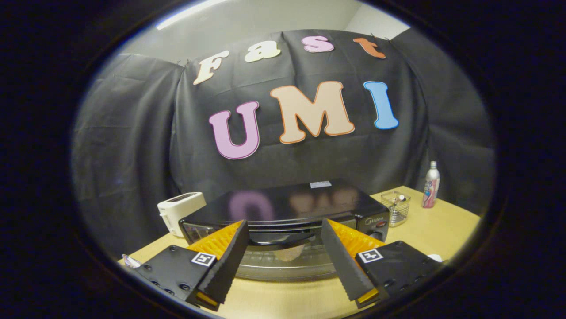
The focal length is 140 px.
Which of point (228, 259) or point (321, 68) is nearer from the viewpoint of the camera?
point (228, 259)

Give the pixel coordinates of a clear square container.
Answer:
[396, 207]

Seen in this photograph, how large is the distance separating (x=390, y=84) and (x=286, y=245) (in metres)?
0.95

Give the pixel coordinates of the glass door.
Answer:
(283,261)

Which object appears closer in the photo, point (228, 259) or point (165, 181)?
point (228, 259)

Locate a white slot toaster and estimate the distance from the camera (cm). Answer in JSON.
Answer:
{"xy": [179, 210], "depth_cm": 39.5}

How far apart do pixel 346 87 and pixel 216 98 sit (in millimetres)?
697

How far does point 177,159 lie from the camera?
0.71m

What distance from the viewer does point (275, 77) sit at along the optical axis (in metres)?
0.61

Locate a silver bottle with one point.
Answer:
(431, 185)

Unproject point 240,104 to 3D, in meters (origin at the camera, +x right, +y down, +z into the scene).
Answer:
(-0.230, -0.352, 0.645)

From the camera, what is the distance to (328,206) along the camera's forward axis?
201mm

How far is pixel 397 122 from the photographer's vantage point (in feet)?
1.84

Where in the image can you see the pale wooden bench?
[283,301]

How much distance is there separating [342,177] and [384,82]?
2.178 ft

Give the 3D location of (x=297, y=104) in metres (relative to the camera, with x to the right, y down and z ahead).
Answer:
(0.051, -0.317, 0.603)

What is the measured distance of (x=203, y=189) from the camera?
2.391ft

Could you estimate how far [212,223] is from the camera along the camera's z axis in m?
0.18

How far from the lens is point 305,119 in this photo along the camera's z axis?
611 millimetres

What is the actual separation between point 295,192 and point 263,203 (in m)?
0.07

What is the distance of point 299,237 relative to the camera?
149mm

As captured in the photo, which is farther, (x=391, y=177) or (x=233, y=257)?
(x=391, y=177)
